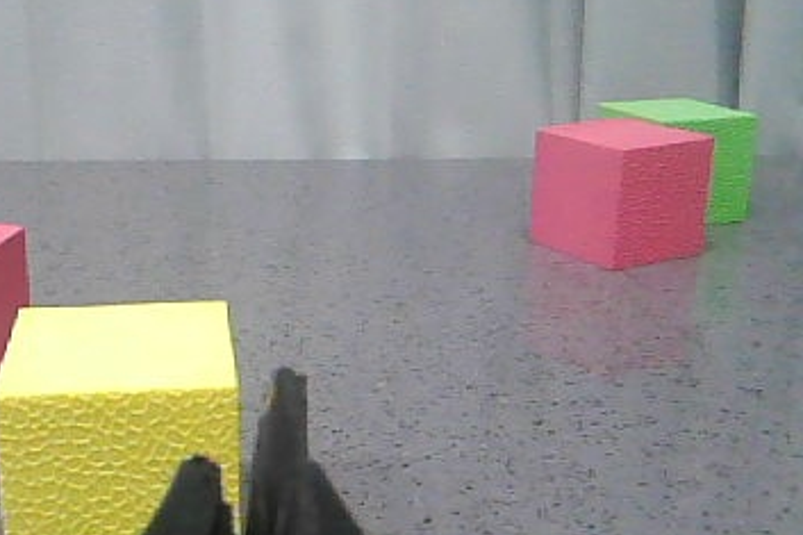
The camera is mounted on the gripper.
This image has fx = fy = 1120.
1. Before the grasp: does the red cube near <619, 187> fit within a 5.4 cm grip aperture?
no
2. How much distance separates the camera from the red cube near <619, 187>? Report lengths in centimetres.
52.8
